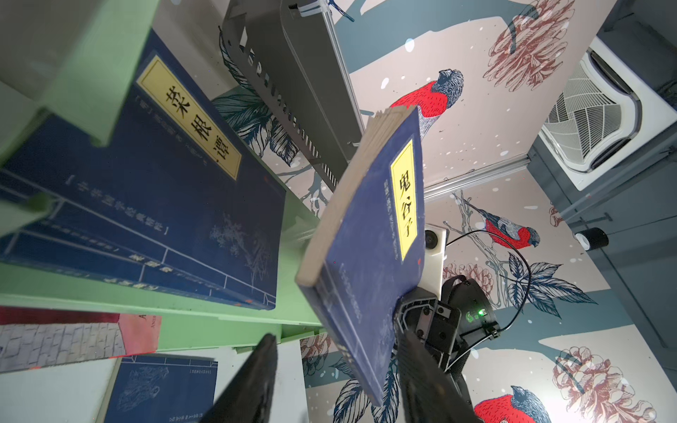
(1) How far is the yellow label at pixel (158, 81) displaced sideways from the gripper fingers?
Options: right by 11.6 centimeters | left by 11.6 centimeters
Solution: left by 11.6 centimeters
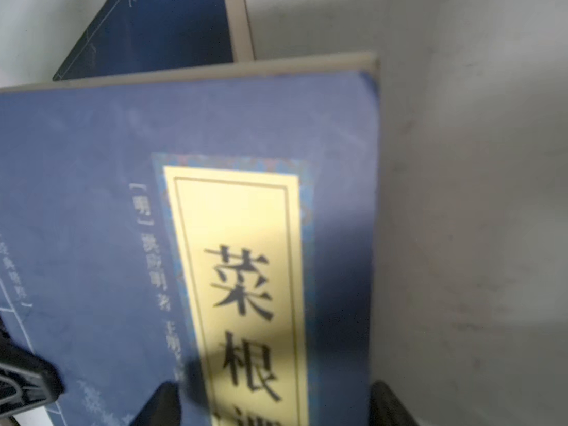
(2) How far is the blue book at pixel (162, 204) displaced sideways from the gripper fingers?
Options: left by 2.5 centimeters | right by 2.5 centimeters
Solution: left by 2.5 centimeters
